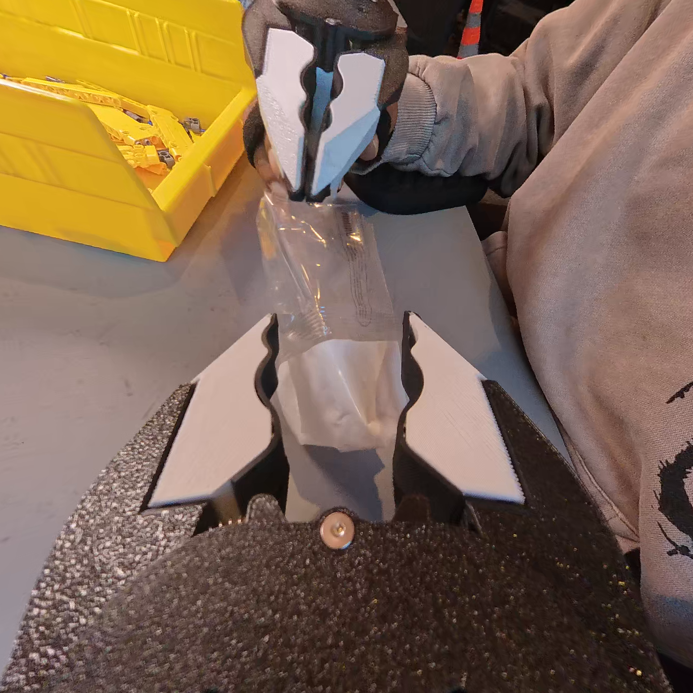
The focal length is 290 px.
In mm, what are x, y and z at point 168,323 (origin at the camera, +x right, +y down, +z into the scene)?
(-117, -15, 190)

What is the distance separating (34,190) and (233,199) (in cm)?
13.3

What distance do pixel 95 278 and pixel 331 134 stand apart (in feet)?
0.597

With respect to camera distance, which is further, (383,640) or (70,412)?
(70,412)

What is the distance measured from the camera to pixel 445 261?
283 millimetres

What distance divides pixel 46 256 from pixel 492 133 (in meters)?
0.383

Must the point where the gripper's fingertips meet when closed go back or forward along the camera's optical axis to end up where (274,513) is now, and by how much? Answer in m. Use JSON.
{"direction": "back", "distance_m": 0.095}

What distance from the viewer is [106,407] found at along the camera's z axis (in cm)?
15.8

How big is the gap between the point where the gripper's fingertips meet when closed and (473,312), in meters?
0.151

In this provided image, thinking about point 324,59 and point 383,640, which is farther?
point 324,59

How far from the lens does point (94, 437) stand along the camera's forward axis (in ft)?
0.490

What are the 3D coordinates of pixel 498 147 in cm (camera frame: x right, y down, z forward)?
(15.3, -20.0, 29.2)

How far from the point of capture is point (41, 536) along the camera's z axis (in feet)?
0.414

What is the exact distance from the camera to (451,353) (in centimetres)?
10.6

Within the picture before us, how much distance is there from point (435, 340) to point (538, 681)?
88 mm

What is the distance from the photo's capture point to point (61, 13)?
0.245 metres

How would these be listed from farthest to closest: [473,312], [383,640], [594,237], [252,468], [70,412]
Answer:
[473,312]
[594,237]
[70,412]
[252,468]
[383,640]

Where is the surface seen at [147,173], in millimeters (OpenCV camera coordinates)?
(-172, -150, 252)

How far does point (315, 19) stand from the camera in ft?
0.511

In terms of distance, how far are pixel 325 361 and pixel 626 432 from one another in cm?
18.6

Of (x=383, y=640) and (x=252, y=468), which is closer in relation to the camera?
(x=383, y=640)

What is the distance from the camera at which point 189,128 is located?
0.948 feet

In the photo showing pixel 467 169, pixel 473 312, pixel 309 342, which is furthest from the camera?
pixel 467 169

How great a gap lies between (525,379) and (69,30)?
1.594 feet

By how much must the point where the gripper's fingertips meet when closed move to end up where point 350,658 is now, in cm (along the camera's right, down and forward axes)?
(0.1, 5.6, -11.4)

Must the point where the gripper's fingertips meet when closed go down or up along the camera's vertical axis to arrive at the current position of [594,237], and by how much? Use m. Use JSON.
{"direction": "up", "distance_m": 0.060}

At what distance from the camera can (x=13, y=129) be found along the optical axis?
0.135m
